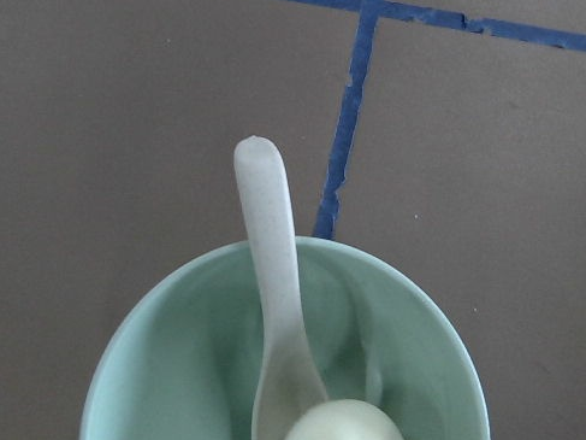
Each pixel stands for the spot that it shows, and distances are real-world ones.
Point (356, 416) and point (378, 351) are 4.5 centimeters apart.
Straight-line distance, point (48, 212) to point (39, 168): 2.4 centimeters.
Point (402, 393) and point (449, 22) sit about 18.8 centimeters from each other.
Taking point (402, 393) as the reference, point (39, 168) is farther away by 5.4 centimeters.
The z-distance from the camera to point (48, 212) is 27.0 centimeters.
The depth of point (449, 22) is 28.8 centimeters.
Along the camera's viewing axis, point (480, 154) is 26.8 centimeters out.
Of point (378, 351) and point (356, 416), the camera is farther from point (378, 351).
